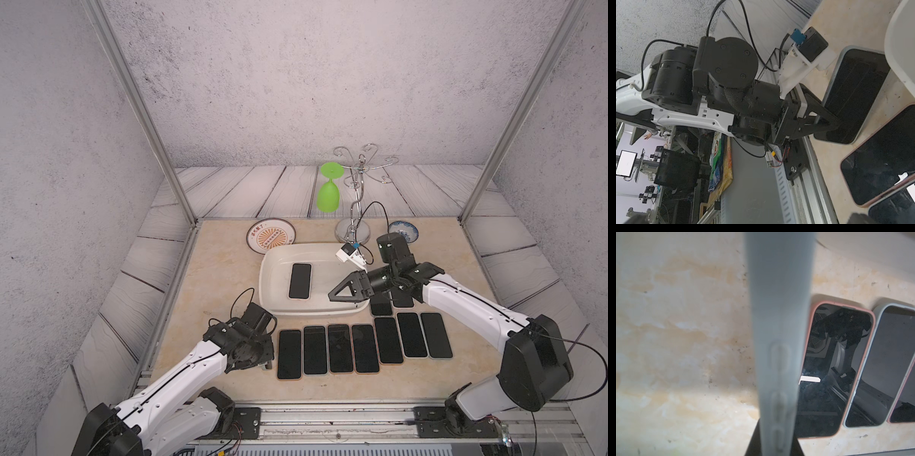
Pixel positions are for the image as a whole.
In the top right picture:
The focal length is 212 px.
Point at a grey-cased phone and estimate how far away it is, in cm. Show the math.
Position in the image: (855, 93)
Endpoints: (834, 143), (869, 49)
Span in pixels = √((869 - 834)² + (143 - 49)²) = 100 px
True span ≈ 14.4 cm
Depth = focal length · true span / span in pixels = 212 · 14.4 / 100 = 30.5 cm
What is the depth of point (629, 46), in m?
0.652
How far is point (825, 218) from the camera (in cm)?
35.7
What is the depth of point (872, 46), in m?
0.360
